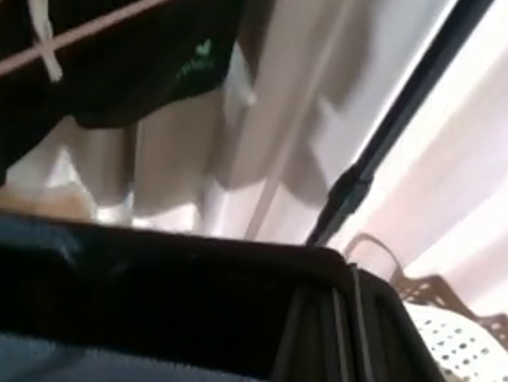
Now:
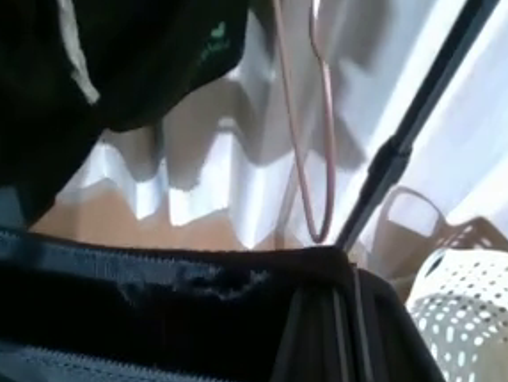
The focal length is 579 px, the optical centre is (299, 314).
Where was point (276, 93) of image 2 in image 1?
[252, 117]
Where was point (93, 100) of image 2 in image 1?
[55, 77]
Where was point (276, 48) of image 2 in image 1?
[259, 71]
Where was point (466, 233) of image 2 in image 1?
[421, 290]
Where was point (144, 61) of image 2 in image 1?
[120, 53]
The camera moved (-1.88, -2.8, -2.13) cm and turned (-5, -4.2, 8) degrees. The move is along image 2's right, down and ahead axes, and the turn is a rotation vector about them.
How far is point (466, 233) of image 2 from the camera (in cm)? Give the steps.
In image 1: (421, 290)
Lens distortion: small
With the camera's turn undone = (421, 290) rotated by (5, 4.2, -8) degrees = (459, 218)
Shift in y = 218 − 233 = -15 px
Pixels from centre = 218 − 314 = -96 px
Depth = (focal length × move down − pixels from centre × move ahead) ÷ shift = (579 × (-2.8) − (-96) × (-2.13)) ÷ (-15) = (-1621.2 − 204.48) ÷ (-15) = -1825.68 ÷ (-15) = 121.7 cm
